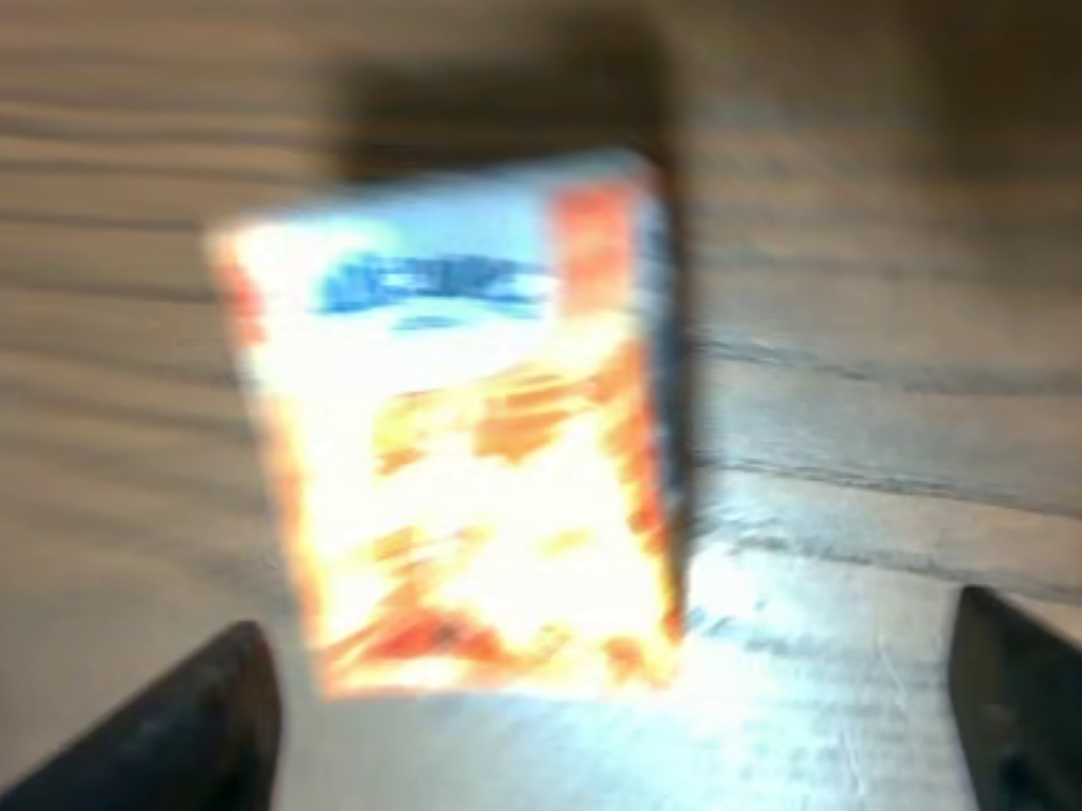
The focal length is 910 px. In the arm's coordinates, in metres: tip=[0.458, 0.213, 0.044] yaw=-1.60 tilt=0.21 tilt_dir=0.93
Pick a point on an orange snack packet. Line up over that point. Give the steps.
Orange snack packet: at (471, 426)
Going straight down, the gripper lands at: (619, 567)
Gap right in the picture ≈ -0.019 m
Gap up in the picture ≈ 0.019 m
Picture right, in the arm's axes = (cos(yaw), sin(yaw)) = (cos(-1.60), sin(-1.60)) = (-0.029, -1.000)
Picture up, in the arm's axes = (-sin(yaw), cos(yaw)) = (1.000, -0.029)
Move = gap right × picture right + gap up × picture up = -0.019 × (-0.029, -1.000) + 0.019 × (1.000, -0.029) = (0.020, 0.018) m
New position = tip + move = (0.458, 0.213) + (0.020, 0.018) = (0.478, 0.231) m
Length of the move = √(0.020² + 0.018²) = 0.027 m
Lined up before moving (within 0.02 m)? 0.027 ≥ 0.02, so no
